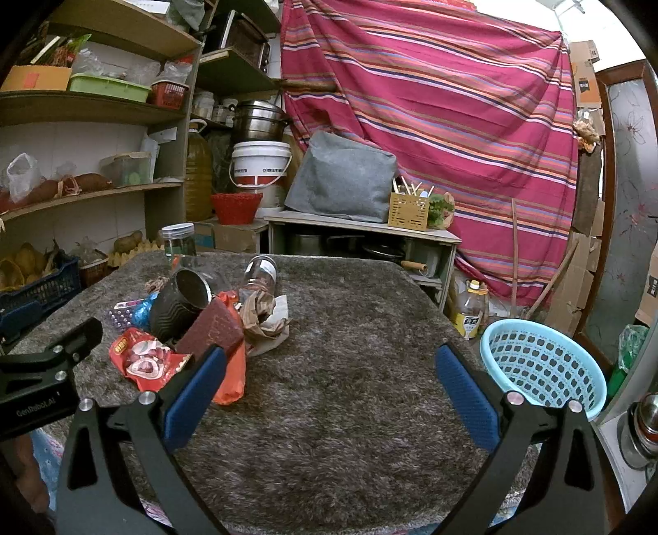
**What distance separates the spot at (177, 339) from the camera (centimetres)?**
25.4 centimetres

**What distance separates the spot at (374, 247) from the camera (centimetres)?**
100.4 centimetres

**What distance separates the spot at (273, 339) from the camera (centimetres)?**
27.2 centimetres

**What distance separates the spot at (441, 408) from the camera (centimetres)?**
20.8 centimetres

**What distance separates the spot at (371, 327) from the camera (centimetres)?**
35.9 centimetres

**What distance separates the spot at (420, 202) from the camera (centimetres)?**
89.4 centimetres

